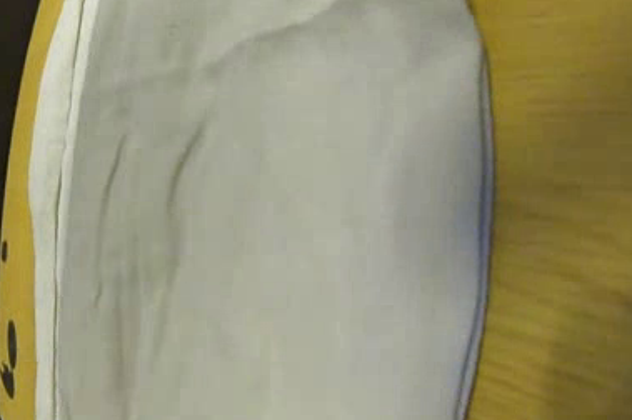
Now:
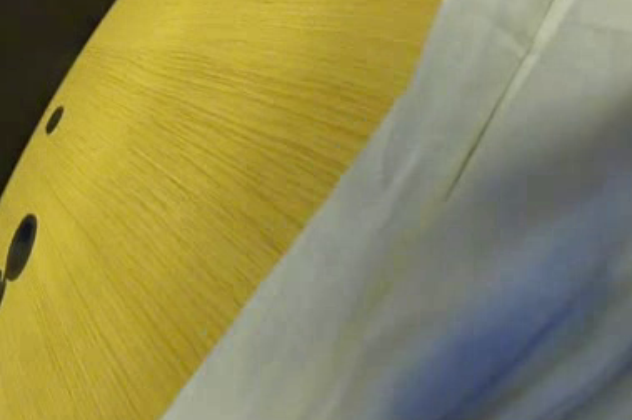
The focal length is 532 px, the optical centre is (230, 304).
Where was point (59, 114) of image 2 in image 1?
[6, 246]
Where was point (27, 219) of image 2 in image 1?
[9, 324]
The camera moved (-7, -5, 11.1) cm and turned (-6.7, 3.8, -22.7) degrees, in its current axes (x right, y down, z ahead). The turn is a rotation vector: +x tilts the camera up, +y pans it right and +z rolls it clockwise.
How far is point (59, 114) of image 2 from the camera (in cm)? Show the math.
Same point in image 1: (6, 246)
Lens distortion: too large to triangulate
Estimated depth ~ 38.8 cm
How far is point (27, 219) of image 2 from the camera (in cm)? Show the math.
Same point in image 1: (9, 324)
Lens distortion: too large to triangulate
Estimated depth ~ 36.2 cm
